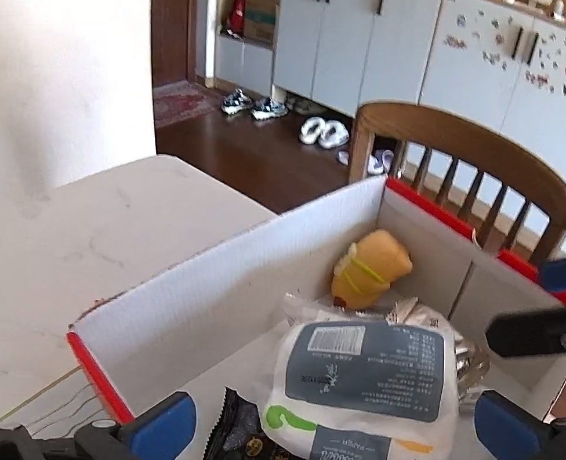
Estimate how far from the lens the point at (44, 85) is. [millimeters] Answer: 1012mm
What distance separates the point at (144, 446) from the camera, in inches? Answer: 3.6in
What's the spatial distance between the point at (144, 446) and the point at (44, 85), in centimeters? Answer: 120.1cm
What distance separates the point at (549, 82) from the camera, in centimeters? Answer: 143.0cm
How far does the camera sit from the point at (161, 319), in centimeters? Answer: 25.9cm
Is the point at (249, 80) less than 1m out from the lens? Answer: no
